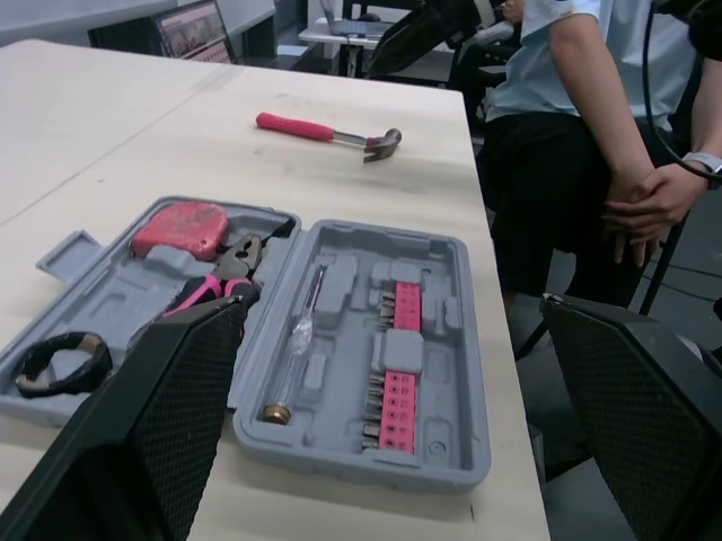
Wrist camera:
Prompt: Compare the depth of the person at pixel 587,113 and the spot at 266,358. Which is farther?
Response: The person at pixel 587,113 is farther.

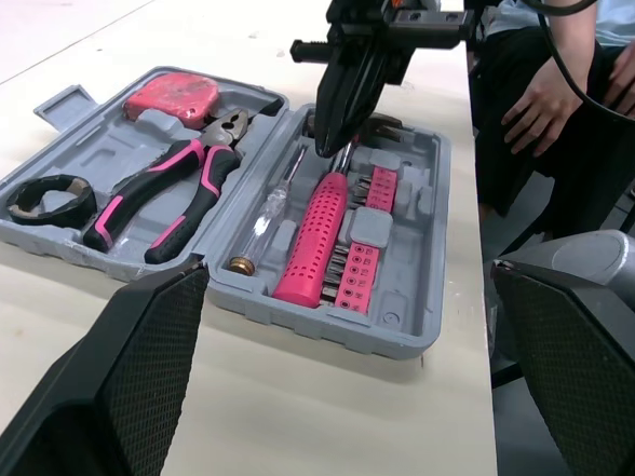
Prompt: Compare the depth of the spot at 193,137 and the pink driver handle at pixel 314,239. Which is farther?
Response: The spot at 193,137 is farther.

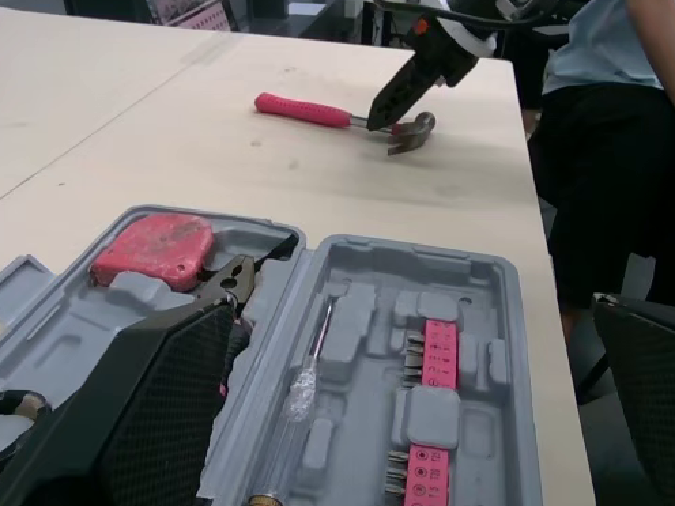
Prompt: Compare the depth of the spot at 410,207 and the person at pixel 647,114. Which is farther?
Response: The person at pixel 647,114 is farther.

